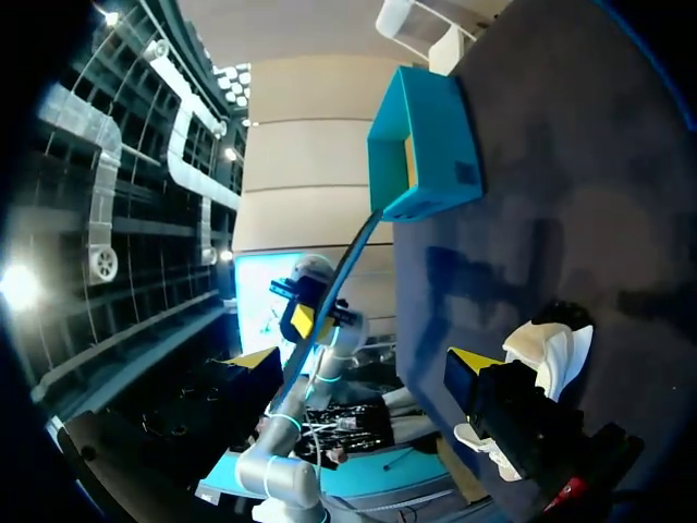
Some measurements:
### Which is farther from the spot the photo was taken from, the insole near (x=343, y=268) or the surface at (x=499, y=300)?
the surface at (x=499, y=300)

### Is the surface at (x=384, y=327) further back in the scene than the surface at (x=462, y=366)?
yes

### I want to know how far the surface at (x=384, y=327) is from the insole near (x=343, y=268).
80.0 inches

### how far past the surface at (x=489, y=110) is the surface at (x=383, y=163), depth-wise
15.7 inches

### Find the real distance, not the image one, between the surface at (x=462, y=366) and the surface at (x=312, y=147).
95.7 inches

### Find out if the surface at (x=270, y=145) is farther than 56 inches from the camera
yes

